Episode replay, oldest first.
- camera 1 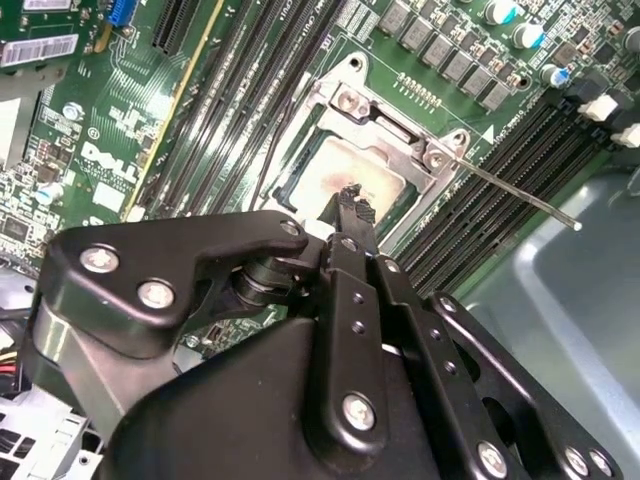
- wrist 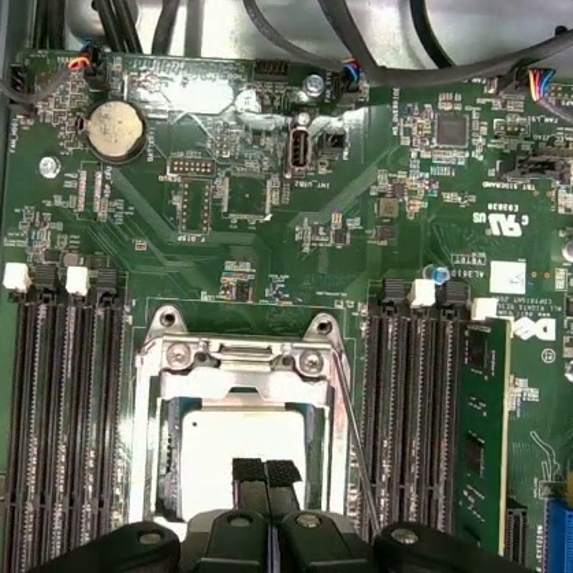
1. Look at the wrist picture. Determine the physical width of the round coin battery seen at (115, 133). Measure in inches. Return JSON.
{"estimate_in": 0.8}
